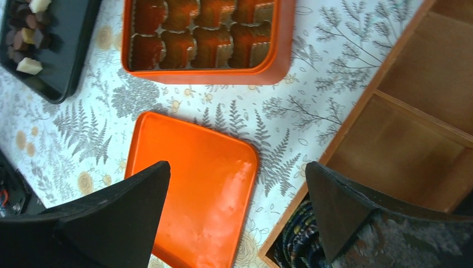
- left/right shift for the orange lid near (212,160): 0.031 m left
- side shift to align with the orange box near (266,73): 0.027 m right
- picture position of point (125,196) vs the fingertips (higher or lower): lower
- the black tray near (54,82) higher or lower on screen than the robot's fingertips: higher
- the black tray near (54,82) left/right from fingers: 0.331 m left
